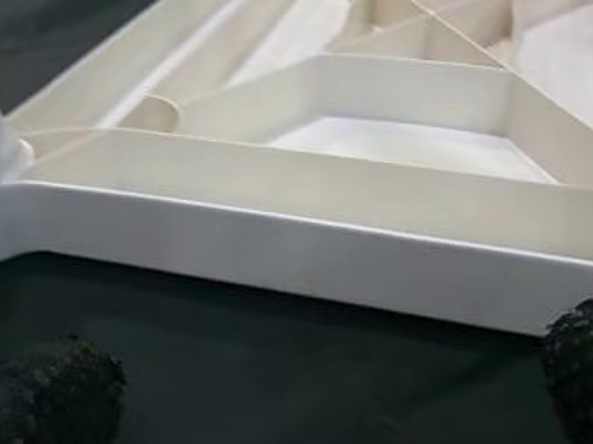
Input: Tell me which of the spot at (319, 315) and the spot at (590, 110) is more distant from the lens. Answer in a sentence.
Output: Measured from the camera, the farther of the spot at (319, 315) and the spot at (590, 110) is the spot at (590, 110).
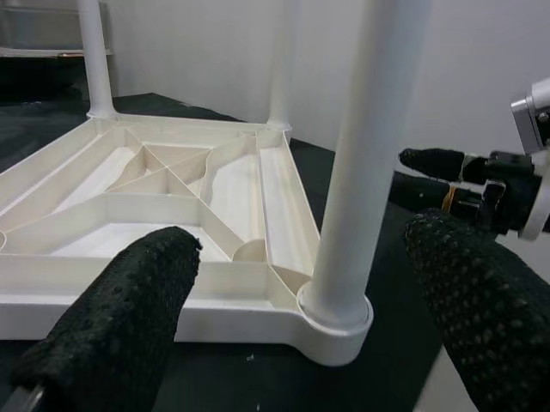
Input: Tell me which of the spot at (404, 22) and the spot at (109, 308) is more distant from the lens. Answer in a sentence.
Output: Measured from the camera, the farther of the spot at (404, 22) and the spot at (109, 308) is the spot at (404, 22).
